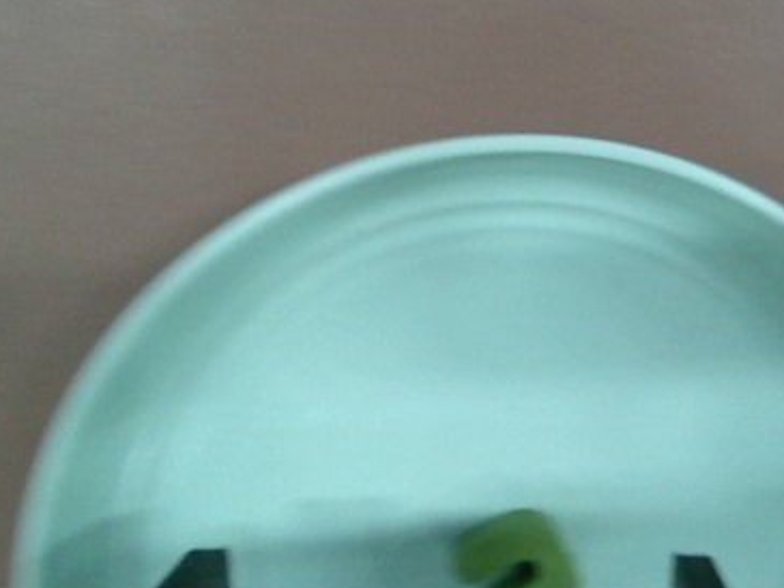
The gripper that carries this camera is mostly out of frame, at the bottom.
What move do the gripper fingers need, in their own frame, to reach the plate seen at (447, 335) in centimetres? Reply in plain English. Looks like 0.3 centimetres left, 4.6 centimetres up and 2.1 centimetres forward.
